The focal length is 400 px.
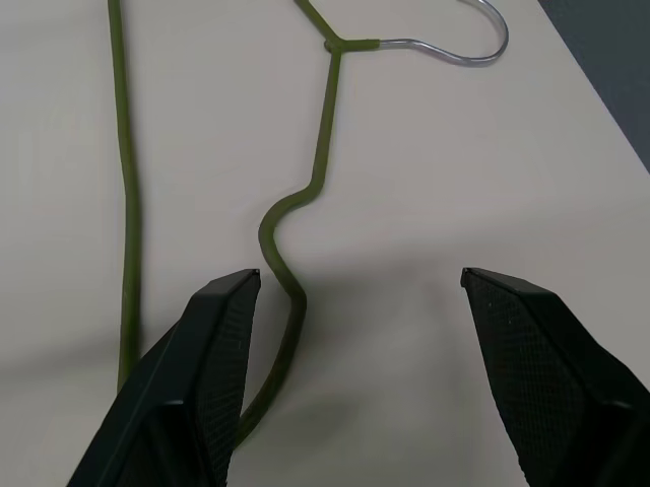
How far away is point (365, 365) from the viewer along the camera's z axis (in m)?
0.113

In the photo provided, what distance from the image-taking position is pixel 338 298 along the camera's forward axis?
12.1cm

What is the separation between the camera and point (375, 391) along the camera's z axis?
0.111 meters

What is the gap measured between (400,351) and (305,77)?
10.9 centimetres

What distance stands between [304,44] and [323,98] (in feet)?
0.096

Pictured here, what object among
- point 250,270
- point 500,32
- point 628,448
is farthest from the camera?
point 500,32

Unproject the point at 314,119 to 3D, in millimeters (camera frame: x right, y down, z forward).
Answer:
(-3, -46, 150)

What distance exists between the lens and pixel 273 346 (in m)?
0.112

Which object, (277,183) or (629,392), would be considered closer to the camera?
(629,392)

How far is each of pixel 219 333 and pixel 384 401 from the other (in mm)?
59

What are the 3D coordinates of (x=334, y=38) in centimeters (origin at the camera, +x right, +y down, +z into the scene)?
(0.5, -8.7, 16.9)

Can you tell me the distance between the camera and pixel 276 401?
0.106 meters

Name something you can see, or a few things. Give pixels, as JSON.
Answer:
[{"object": "thin olive wire hanger", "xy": [323, 131]}]

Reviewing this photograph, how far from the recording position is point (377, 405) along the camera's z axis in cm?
10.9

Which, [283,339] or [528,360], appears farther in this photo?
[283,339]

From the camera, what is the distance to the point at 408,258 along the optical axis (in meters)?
0.130

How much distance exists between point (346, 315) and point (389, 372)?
20 mm

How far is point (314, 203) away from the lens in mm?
134
